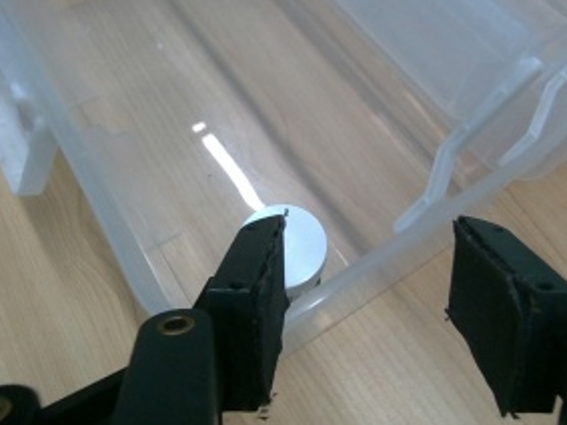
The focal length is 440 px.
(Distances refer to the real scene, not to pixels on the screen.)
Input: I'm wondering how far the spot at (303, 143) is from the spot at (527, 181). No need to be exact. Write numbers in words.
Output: fifteen centimetres
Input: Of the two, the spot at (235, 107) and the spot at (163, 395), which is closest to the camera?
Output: the spot at (163, 395)
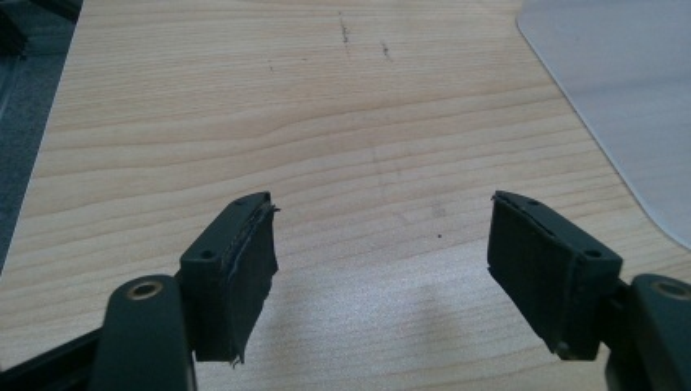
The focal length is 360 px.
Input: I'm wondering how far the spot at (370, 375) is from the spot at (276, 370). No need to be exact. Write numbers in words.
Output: three centimetres
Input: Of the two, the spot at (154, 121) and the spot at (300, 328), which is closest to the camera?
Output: the spot at (300, 328)
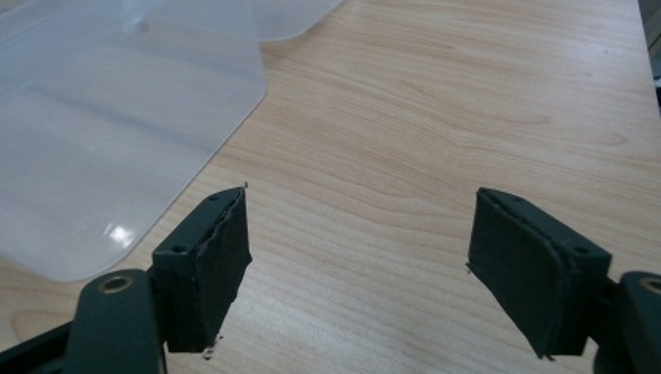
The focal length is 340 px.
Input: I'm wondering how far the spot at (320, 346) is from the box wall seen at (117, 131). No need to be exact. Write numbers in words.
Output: eighteen centimetres
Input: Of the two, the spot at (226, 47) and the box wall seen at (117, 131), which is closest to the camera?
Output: the box wall seen at (117, 131)
